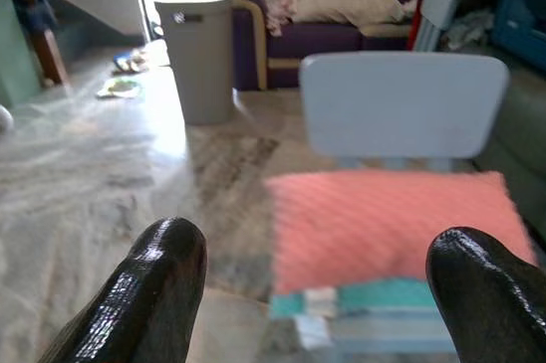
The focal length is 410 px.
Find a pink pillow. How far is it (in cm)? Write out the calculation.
Position in the image: (350, 225)
Edges: (275, 235), (514, 210)
Apparent span = sqrt((514 - 275)**2 + (235 - 210)**2) = 240 px
Physical span ~ 39.8 cm
Distance = focal length * physical span / apparent span = 410 * 39.8 / 240 = 68.0 cm
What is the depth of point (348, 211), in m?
0.642
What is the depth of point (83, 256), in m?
1.207
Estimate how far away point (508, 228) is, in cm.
64.4
